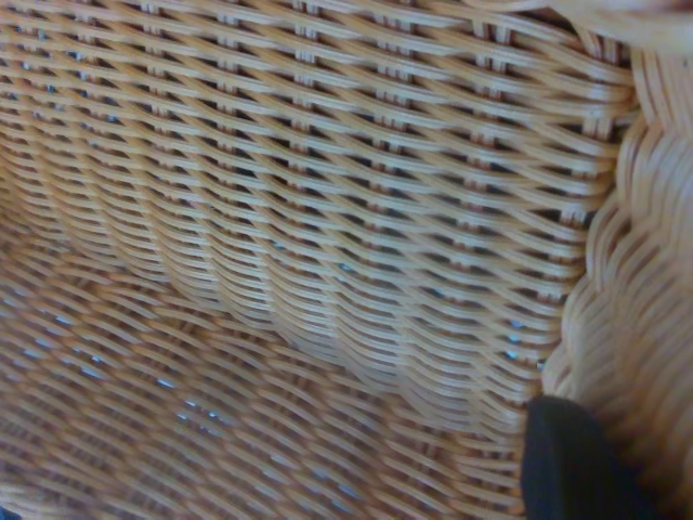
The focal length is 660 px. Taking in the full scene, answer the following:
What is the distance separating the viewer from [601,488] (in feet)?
0.297

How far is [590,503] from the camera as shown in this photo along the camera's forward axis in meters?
0.088

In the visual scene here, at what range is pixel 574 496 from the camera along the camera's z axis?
8.9cm

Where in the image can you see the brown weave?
(326, 217)
